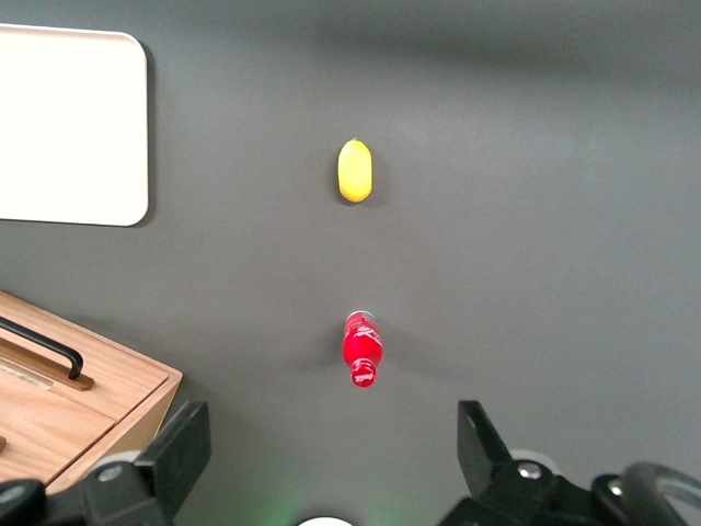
Which of pixel x=491, y=99 or pixel x=89, y=401 is the shorter distance from the camera?
(A) pixel x=89, y=401
(B) pixel x=491, y=99
(A)

Could you estimate how far pixel x=135, y=63 is from the camera?
(A) 23 in
(B) 11 in
(A)

Estimate depth: pixel x=116, y=489.
(A) 4 in
(B) 13 in
(C) 6 in
(D) 8 in
(A)

distance camera pixel x=106, y=385
(A) 40 in
(B) 21 in
(B)

At what distance from the camera does pixel x=238, y=363 appear?
(A) 11 in
(B) 26 in
(C) 17 in
(D) 8 in
(B)

I'd like the distance from the camera to pixel x=609, y=409.
(A) 27 in
(B) 56 in
(A)

